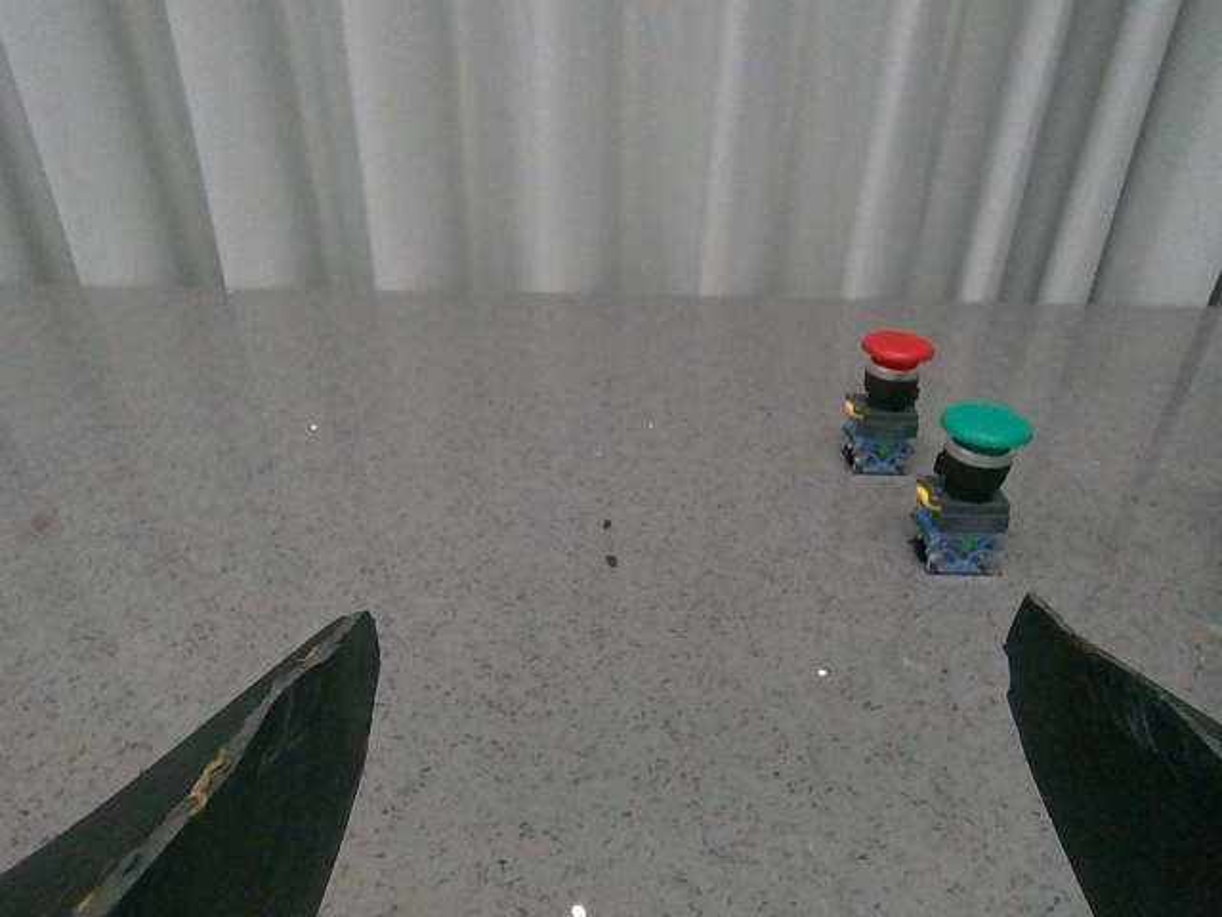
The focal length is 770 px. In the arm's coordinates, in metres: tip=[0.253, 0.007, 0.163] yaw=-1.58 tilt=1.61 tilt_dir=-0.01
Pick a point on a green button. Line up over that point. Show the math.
Green button: at (986, 428)
Spot straight below the gripper: below the picture
Gap right in the picture ~ 0.154 m
Gap up in the picture ~ 0.217 m
Picture right, in the arm's axes = (cos(yaw), sin(yaw)) = (cos(-1.58), sin(-1.58)) = (-0.009, -1.000)
Picture up, in the arm's axes = (-sin(yaw), cos(yaw)) = (1.000, -0.009)
Move = gap right * picture right + gap up * picture up = 0.154 * (-0.009, -1.000) + 0.217 * (1.000, -0.009) = (0.216, -0.156) m
New position = tip + move = (0.253, 0.007) + (0.216, -0.156) = (0.469, -0.149) m
Length of the move = sqrt(0.216**2 + (-0.156)**2) = 0.266 m
Lined up to begin with (within 0.02 m)? 0.266 >= 0.02, so no
